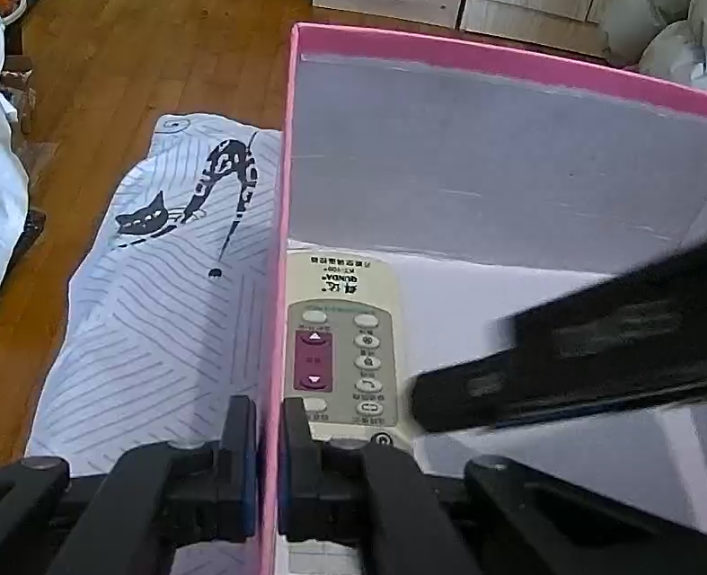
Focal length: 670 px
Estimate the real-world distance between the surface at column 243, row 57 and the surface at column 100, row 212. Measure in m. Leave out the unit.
0.689
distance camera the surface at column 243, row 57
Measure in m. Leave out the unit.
1.730
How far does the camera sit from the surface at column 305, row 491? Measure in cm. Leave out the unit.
9.4
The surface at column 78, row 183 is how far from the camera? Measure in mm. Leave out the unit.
1332
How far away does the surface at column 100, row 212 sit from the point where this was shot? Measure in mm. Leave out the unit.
1287
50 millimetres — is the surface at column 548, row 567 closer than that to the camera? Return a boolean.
False
